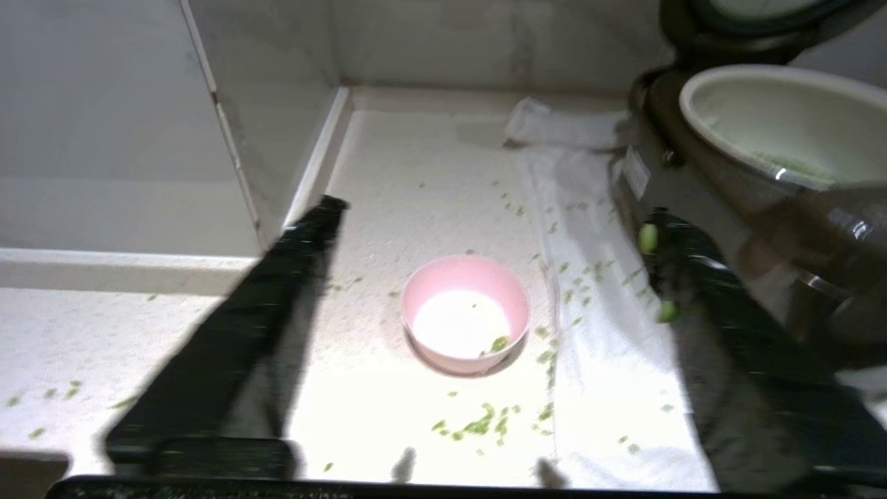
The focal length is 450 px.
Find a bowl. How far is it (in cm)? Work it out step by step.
Location: (463, 302)
Edge pixels: (440, 259), (493, 366)
Apparent size = √((493 - 440)² + (366 - 259)²) = 119 px
True size ≈ 12.3 cm
Distance = focal length × true size / apparent size = 450 × 12.3 / 119 = 46.5 cm
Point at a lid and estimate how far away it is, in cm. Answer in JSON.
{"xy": [722, 32], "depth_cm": 48.7}
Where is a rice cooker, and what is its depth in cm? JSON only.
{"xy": [746, 123], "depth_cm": 53.8}
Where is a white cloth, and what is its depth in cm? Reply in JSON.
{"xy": [626, 444], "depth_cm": 36.8}
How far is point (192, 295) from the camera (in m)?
0.47
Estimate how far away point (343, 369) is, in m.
0.41
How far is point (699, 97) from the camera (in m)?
0.50
